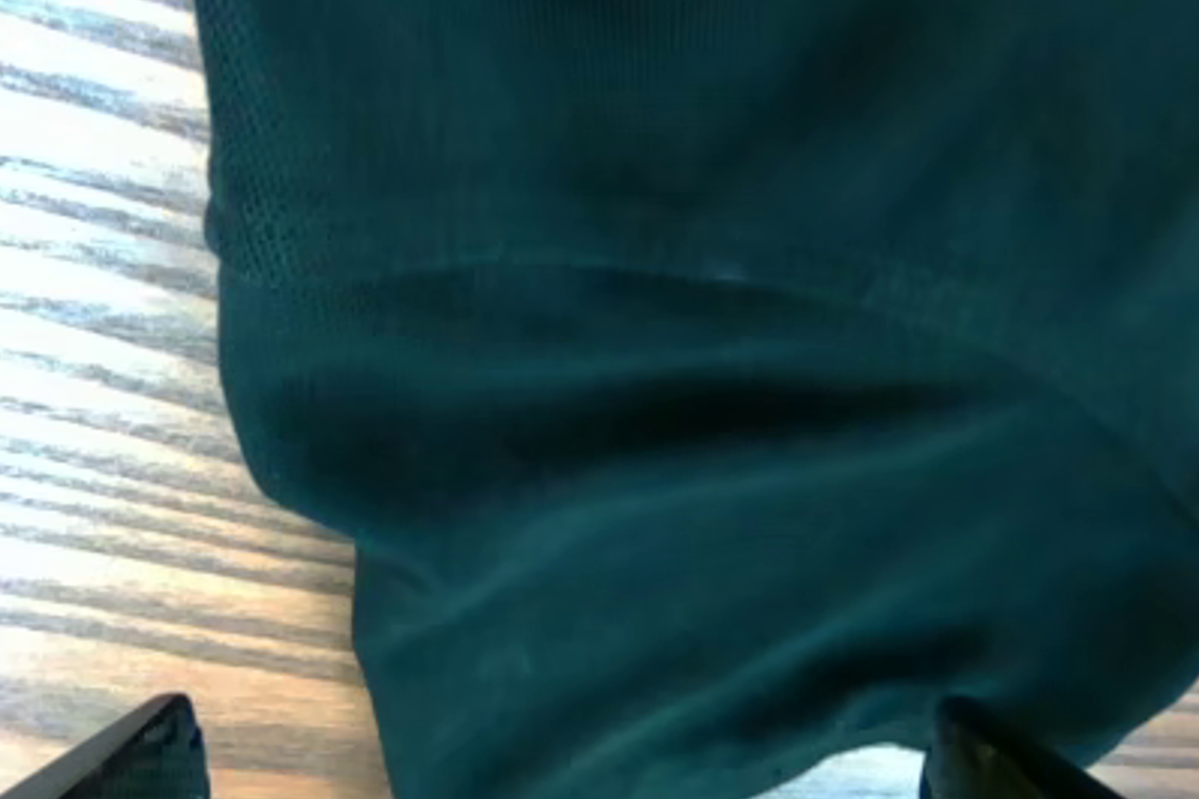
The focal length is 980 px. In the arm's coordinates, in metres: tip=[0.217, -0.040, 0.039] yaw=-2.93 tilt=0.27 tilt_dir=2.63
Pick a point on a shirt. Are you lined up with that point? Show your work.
Shirt: at (815, 307)
Spot straight below the gripper: (491, 424)
Error right in the image ~ 0.047 m
Error up in the image ~ 0.012 m
Image right, in the arm's axes = (cos(yaw), sin(yaw)) = (cos(-2.93), sin(-2.93)) = (-0.978, -0.210)
Image up, in the arm's axes = (-sin(yaw), cos(yaw)) = (0.210, -0.978)
Move = error right * image right + error up * image up = 0.047 * (-0.978, -0.210) + 0.012 * (0.210, -0.978) = (-0.043, -0.022) m
Goal = tip + move = (0.217, -0.040) + (-0.043, -0.022) = (0.174, -0.062) m
Length of the move = sqrt((-0.043)**2 + (-0.022)**2) = 0.048 m
Lined up (within 0.02 m)? 0.048 >= 0.02, so no
